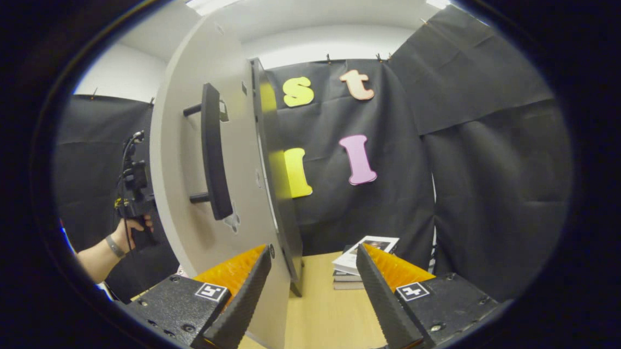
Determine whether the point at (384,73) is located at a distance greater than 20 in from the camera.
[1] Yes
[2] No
1
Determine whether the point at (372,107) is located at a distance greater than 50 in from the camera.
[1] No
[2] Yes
1
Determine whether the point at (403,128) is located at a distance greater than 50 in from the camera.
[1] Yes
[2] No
2
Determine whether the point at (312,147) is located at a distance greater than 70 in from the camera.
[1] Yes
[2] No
2
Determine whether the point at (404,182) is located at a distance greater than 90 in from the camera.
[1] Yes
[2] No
2
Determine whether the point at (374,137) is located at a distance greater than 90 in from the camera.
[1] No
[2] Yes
1
